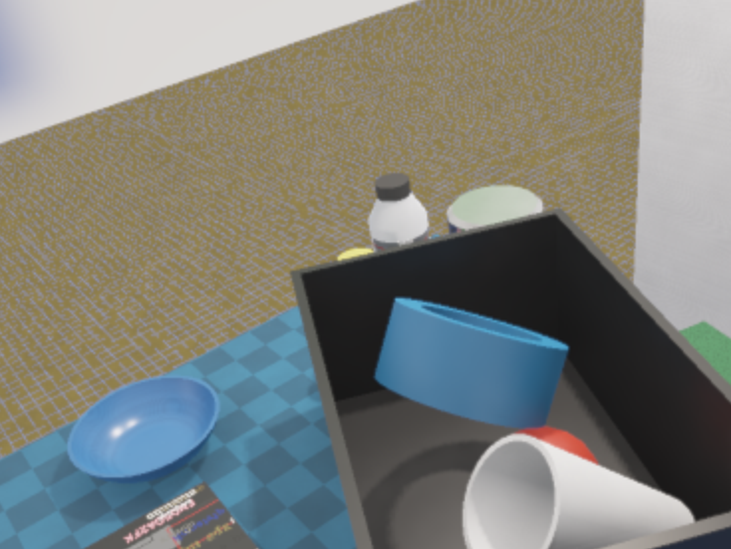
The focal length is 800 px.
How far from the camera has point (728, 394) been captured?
0.39 meters

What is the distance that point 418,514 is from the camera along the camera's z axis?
19.89 inches

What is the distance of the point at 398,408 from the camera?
599 millimetres

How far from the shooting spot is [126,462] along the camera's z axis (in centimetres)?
59.7

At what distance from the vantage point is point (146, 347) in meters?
2.52

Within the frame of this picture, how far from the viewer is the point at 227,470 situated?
22.72 inches

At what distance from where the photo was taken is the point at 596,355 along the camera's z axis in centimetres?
55.3

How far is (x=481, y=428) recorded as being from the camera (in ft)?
1.85

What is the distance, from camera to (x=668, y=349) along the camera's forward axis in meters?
0.44
